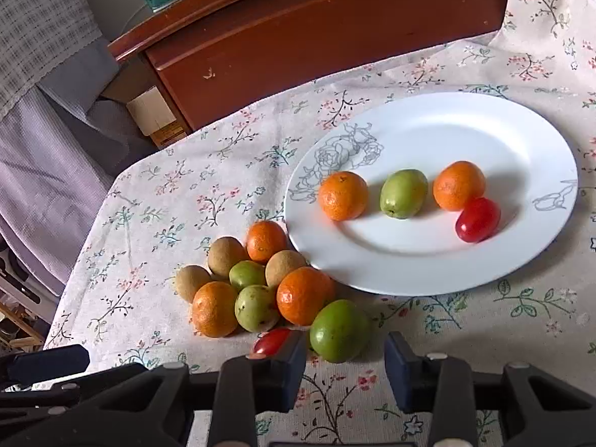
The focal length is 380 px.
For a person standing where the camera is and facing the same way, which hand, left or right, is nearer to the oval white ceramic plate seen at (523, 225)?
right

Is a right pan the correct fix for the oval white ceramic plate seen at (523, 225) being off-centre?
yes

